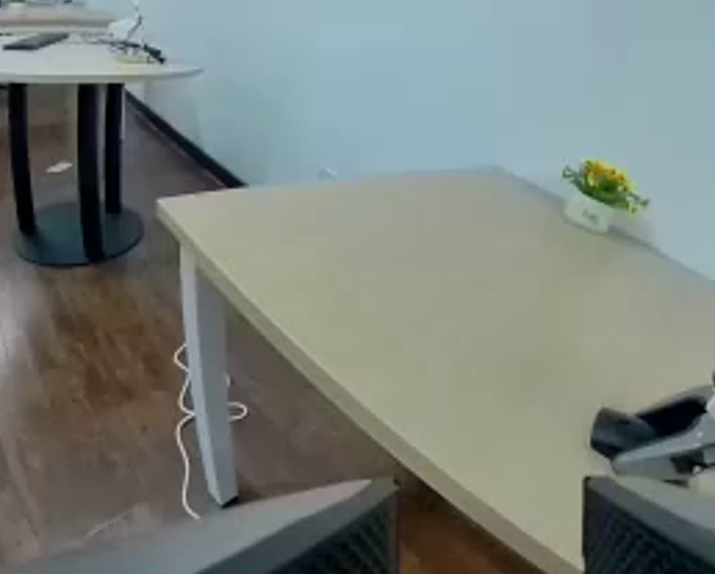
> From where this photo was taken, how far away is the surface at (322, 284)?
51.8 cm
> Is the surface at (164, 103) nearer to the point the photo was taken from than the surface at (175, 231)?
No
> What's the range from the camera to the surface at (644, 48)?
82.2 cm
> How far is the surface at (164, 103) from the surface at (322, 284)?
320.3 cm
> Relative to the camera, is the surface at (419, 128) nearer than the surface at (483, 483)?
No
> Where along the depth axis is the surface at (649, 126), counting from the camera?
87.0 cm
